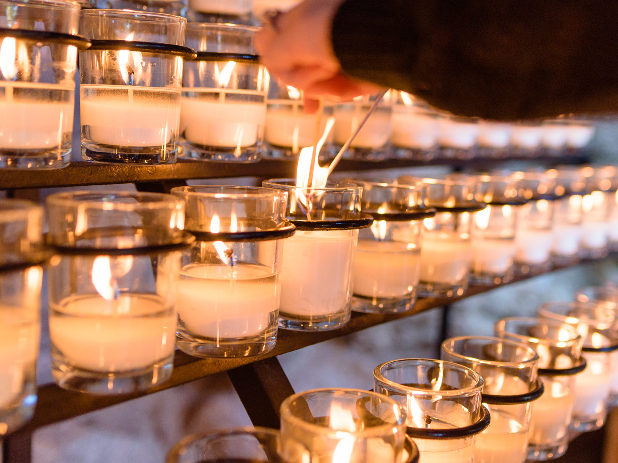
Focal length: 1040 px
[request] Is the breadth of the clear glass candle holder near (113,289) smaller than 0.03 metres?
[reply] no
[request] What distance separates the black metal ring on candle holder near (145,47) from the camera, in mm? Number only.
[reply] 588
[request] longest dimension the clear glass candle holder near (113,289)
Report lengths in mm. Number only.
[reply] 101
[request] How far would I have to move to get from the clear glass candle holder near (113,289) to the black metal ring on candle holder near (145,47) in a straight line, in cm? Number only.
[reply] 14.7
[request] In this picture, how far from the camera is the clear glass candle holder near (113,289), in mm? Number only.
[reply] 522
